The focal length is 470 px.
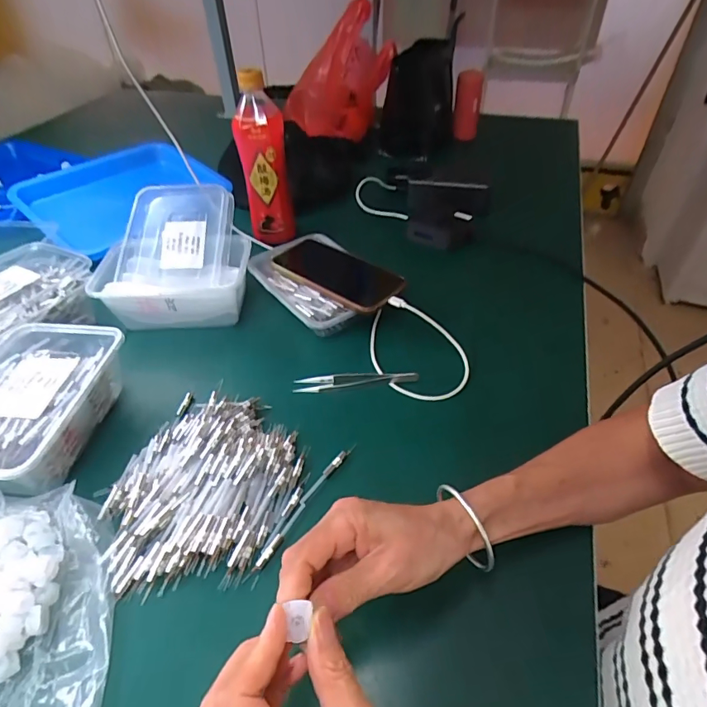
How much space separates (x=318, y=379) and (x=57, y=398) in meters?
0.236

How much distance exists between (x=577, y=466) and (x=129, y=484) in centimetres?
35.7

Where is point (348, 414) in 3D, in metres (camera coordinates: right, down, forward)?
(-0.005, 0.060, 0.459)

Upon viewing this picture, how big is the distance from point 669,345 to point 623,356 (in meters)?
0.333

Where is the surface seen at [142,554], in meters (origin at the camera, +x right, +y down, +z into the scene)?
(-0.161, 0.153, 0.356)

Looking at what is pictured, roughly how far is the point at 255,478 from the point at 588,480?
25.9 cm

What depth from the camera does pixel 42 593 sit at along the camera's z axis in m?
0.331

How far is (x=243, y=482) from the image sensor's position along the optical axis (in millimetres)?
383

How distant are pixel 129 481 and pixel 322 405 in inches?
7.22

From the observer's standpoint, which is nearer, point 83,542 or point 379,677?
point 379,677

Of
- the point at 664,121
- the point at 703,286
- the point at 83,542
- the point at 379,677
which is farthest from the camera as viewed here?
the point at 664,121

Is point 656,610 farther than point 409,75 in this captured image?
No

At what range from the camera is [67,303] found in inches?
21.03

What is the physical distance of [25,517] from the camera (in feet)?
1.223

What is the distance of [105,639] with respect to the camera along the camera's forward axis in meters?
0.316

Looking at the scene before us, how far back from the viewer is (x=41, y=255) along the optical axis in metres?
0.581

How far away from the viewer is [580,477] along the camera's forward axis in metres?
0.340

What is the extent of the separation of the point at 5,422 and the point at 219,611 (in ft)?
0.785

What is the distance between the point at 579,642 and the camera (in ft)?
1.046

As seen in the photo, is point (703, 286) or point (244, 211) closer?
point (244, 211)

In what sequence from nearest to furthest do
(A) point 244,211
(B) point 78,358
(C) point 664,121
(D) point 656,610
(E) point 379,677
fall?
(D) point 656,610
(E) point 379,677
(B) point 78,358
(A) point 244,211
(C) point 664,121

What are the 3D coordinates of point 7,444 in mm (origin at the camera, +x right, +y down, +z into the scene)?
(-281, 74, 380)

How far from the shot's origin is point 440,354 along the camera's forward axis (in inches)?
19.88
